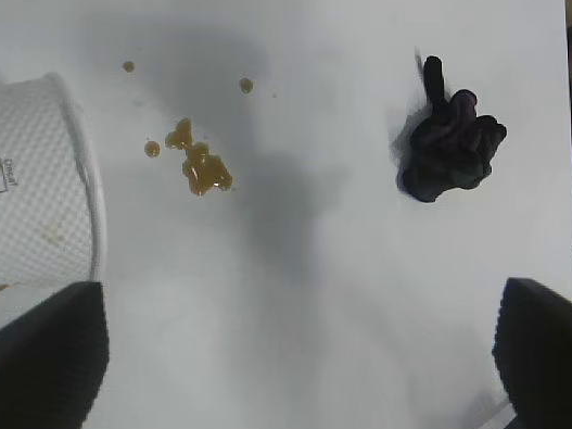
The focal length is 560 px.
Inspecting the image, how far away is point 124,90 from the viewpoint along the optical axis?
0.939ft

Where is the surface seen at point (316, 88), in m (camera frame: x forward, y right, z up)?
(0.365, 0.020, 0.083)

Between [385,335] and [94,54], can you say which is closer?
[94,54]

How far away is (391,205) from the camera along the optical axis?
414 mm

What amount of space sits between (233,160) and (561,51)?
1.402 ft

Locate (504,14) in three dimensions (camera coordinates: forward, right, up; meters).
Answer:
(0.500, 0.200, 0.183)

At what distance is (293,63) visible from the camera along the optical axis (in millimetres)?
351

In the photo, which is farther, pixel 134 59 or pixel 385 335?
pixel 385 335

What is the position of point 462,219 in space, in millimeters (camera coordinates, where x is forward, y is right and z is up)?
(471, 150, -5)

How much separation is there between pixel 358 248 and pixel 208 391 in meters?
0.140

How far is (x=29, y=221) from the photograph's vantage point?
194 millimetres

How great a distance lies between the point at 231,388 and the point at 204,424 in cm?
2.4

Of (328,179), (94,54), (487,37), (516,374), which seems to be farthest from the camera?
(487,37)

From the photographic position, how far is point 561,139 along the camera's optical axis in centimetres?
58.1

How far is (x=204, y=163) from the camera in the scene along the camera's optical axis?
1.038 ft

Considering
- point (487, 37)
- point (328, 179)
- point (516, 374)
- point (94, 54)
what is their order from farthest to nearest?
point (487, 37) → point (328, 179) → point (94, 54) → point (516, 374)

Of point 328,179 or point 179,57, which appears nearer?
point 179,57

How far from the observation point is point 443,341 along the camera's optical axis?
0.459 meters

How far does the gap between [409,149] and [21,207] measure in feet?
0.985

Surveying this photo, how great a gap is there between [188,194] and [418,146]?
18.7 cm

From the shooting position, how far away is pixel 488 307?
500 millimetres

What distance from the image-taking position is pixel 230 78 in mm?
324

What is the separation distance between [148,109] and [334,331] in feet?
0.632
